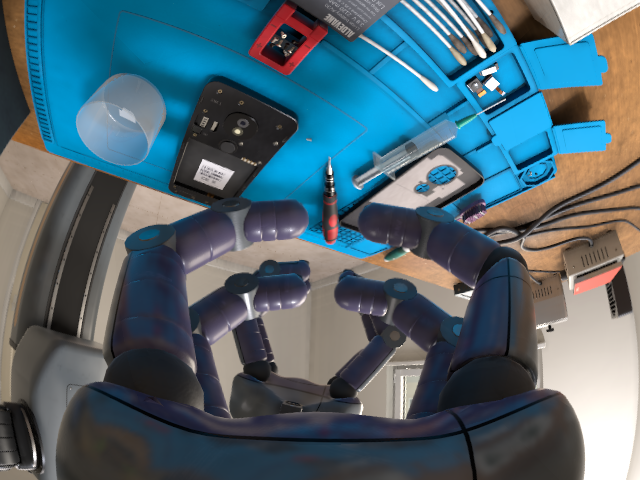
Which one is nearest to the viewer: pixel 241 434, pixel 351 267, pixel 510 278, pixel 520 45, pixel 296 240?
pixel 241 434

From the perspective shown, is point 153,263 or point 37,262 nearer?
point 153,263

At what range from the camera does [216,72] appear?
0.421 ft

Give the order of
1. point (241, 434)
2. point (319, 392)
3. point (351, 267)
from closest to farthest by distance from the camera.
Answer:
1. point (241, 434)
2. point (319, 392)
3. point (351, 267)

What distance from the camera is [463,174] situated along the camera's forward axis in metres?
0.203

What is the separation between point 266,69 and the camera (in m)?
0.130

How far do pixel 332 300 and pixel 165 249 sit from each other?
9.142 ft

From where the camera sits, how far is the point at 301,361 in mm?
2722

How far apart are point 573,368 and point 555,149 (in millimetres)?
1600

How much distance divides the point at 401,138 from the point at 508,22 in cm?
11.6

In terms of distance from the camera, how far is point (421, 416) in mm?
71

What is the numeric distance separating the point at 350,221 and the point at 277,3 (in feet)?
0.742

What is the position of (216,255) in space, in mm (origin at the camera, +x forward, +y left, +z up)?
(102, 43, -6)

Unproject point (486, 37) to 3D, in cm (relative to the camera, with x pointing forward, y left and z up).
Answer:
(8.8, -8.8, 10.7)

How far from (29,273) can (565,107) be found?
2.882ft

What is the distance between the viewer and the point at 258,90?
14.3cm

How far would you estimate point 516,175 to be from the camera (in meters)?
0.196

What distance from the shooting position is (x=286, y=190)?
243 millimetres

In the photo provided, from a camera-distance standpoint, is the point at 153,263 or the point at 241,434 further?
the point at 153,263

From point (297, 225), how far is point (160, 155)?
0.544 feet

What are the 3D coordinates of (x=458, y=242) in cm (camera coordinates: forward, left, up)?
(9.4, -5.5, -0.1)

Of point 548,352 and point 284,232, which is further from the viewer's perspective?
point 548,352

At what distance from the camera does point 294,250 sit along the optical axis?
7.509ft
